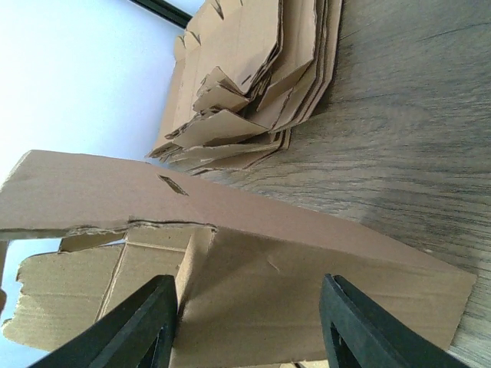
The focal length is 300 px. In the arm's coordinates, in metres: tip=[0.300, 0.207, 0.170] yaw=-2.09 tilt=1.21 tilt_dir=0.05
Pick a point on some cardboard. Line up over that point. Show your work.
Cardboard: at (259, 253)
Where the gripper would land: (290, 296)
Error right in the picture ≈ 0.002 m
Error up in the picture ≈ 0.012 m
Picture right, in the arm's axes = (cos(yaw), sin(yaw)) = (cos(-2.09), sin(-2.09)) = (-0.496, -0.868)
Picture up, in the arm's axes = (-sin(yaw), cos(yaw)) = (0.868, -0.496)
Move = error right · picture right + error up · picture up = 0.002 · (-0.496, -0.868) + 0.012 · (0.868, -0.496) = (0.009, -0.008) m
Target = tip + move = (0.300, 0.207) + (0.009, -0.008) = (0.309, 0.199) m
Distance to move = √(0.009² + (-0.008)²) = 0.012 m
Lined up to begin with (within 0.02 m)? 0.012 < 0.02, so yes
